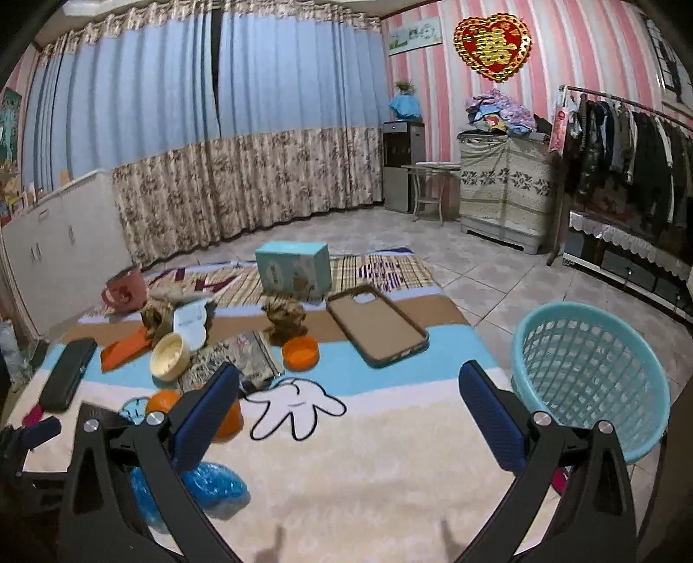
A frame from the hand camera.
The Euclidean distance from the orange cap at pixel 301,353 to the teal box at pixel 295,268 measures 0.14m.
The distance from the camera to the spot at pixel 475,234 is 2.08m.
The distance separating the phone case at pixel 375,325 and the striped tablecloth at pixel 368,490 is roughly 0.20m.
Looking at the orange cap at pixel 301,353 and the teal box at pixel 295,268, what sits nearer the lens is the orange cap.
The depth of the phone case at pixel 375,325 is 0.32m.
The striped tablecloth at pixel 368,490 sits 0.15m from the camera.
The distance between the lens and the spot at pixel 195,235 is 2.10m.
